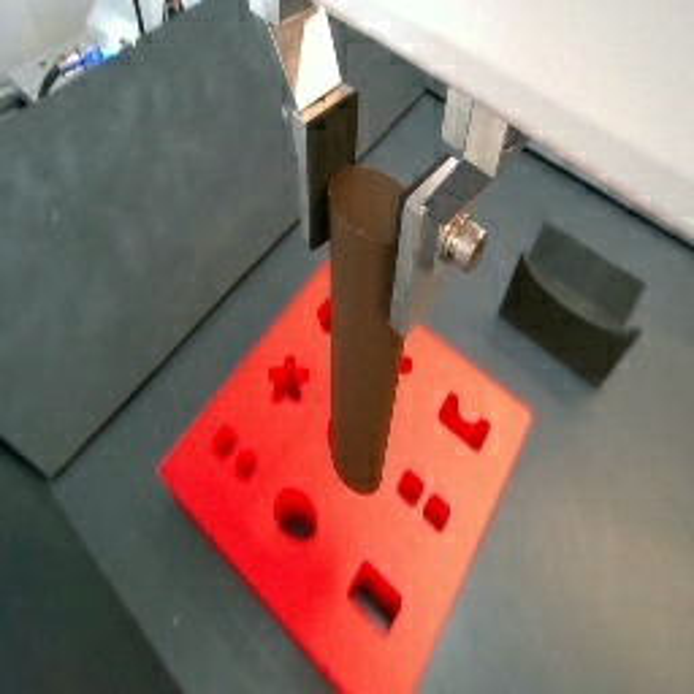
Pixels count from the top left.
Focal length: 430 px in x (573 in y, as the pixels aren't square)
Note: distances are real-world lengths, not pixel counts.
1. Distance from the point at (215,229) to the point at (288,557)?
28.4cm.
2. How do the point at (288,557) and the point at (215,229) compare, which is closer to the camera?
The point at (288,557).
3. What's the range from the camera to the point at (633,660)?
33.6cm.
4. Estimate depth: the point at (595,646).
33.9cm.
